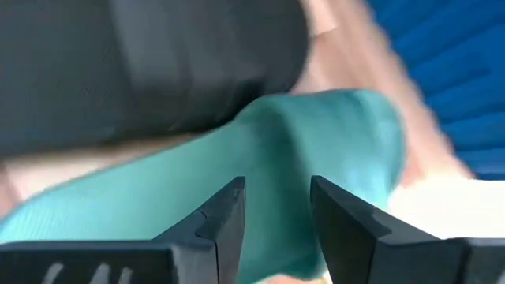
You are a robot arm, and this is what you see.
Input: Tell me the sideways distance I'd have to cover to line up with the black slide near (125, 69).
Output: 8.0 centimetres to the left.
Input: How much approach distance remains between the fingertips and the black slide near (125, 69)?
Output: 4.2 centimetres.
Input: Find how much the black slide near (125, 69) is above or below the end effector axis, per the wrist camera.
Output: 4.5 centimetres up.
